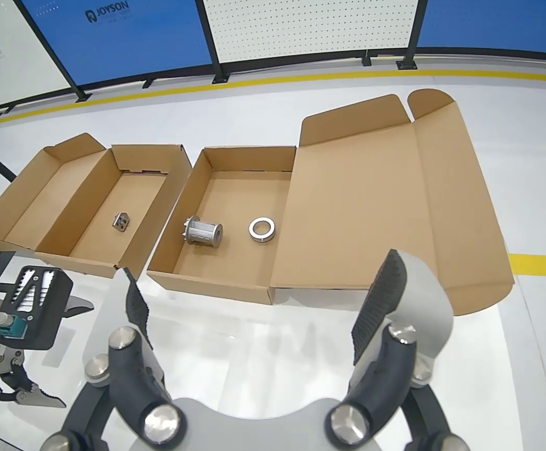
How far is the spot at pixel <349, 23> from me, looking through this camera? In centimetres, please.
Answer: 124.2 cm
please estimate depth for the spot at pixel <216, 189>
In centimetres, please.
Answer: 55.0 cm
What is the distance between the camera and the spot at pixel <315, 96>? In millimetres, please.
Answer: 1293 mm
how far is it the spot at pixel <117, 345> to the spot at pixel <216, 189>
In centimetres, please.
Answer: 49.7 cm
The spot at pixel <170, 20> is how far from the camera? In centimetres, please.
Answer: 134.8 cm
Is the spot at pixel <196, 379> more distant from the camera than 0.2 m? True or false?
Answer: true
